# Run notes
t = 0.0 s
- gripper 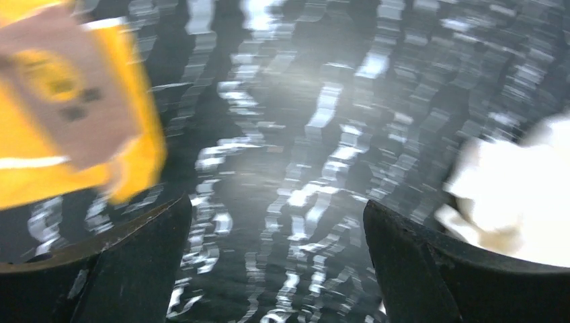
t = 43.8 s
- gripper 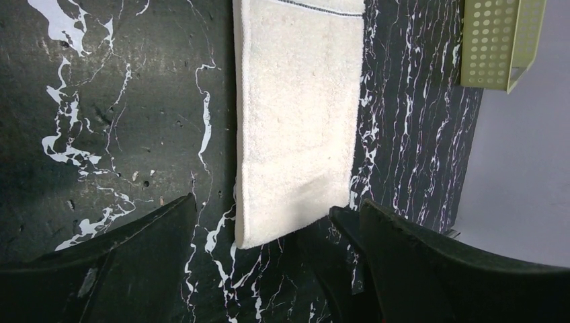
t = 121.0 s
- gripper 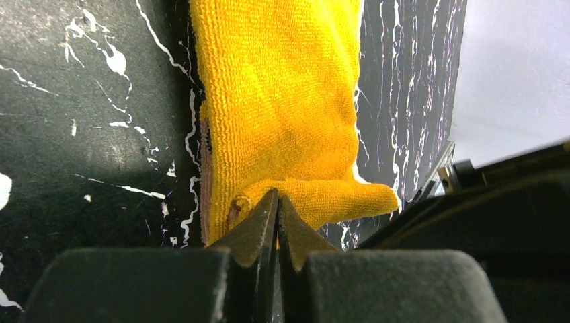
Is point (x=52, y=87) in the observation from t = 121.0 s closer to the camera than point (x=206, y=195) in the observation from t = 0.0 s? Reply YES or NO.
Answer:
YES
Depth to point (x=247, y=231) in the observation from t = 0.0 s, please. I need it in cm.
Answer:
32.8 cm
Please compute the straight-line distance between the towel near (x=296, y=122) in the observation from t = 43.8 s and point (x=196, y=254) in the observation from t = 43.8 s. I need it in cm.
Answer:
14.8 cm
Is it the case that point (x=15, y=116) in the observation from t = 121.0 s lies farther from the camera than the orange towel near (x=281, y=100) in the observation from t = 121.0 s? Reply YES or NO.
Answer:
NO
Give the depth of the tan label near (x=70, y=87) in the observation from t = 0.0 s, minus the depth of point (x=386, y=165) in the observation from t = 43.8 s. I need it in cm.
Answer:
-23.6 cm
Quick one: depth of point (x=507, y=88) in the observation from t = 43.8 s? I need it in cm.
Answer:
52.9 cm
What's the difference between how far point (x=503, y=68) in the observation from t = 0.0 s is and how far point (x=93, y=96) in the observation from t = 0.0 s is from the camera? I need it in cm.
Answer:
9.7 cm
